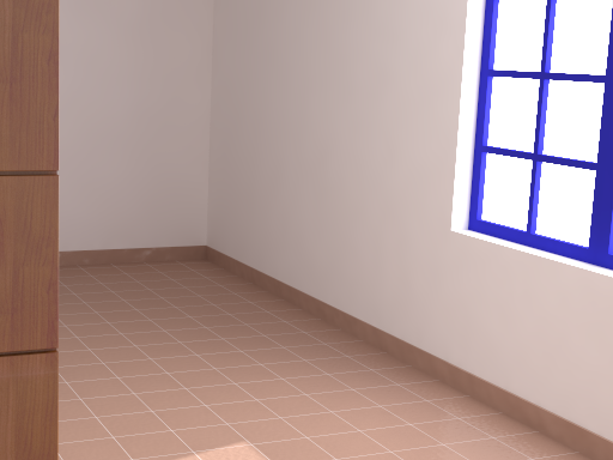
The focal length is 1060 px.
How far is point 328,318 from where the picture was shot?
5966mm

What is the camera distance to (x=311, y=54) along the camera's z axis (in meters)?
6.07

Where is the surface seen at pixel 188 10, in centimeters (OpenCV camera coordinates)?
(-81, -150, 728)

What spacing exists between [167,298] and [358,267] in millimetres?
1324

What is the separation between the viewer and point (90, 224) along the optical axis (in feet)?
23.7

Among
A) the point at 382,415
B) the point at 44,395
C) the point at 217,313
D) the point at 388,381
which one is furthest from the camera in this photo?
the point at 217,313

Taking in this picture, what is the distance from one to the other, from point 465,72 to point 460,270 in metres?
0.88

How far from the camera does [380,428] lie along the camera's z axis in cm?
430

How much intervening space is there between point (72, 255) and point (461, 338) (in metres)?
3.28

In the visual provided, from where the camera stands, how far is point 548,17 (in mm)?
4411

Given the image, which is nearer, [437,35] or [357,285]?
[437,35]

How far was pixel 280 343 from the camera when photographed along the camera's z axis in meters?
5.49

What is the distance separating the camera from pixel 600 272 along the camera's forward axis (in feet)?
13.3

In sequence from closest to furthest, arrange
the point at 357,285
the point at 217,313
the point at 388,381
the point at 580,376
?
the point at 580,376
the point at 388,381
the point at 357,285
the point at 217,313

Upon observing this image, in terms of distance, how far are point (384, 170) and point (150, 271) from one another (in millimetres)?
2319

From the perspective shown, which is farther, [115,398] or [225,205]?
[225,205]

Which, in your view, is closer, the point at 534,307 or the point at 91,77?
the point at 534,307

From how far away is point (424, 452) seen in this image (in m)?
4.06

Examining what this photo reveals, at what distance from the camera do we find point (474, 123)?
4.86 metres

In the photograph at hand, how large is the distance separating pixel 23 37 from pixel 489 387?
3.01 metres

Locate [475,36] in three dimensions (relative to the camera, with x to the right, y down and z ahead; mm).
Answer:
(750, -858, 4784)

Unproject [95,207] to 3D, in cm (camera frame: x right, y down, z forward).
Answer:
(-144, -15, 720)

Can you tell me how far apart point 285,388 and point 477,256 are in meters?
1.03
